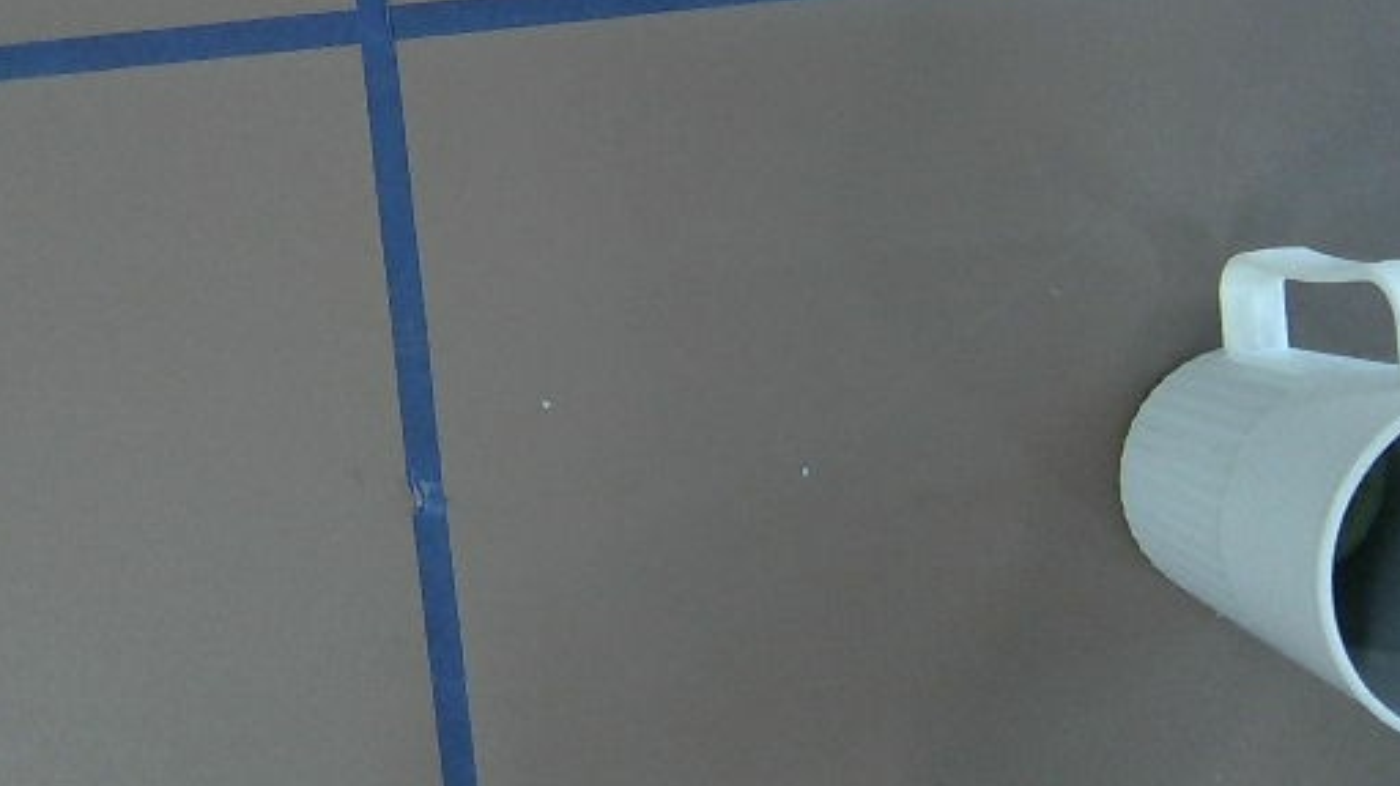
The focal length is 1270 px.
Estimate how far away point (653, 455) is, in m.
0.374
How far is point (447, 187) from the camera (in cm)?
36.8
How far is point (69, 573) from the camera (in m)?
0.366
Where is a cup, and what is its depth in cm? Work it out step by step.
Position in the image: (1269, 450)
Edge pixels: (1267, 250), (1267, 642)
Span in pixels = 642 − 250 = 392 px
Real span ≈ 10.6 cm
Depth = focal length × real span ÷ span in pixels = 1270 × 10.6 ÷ 392 = 34.3 cm
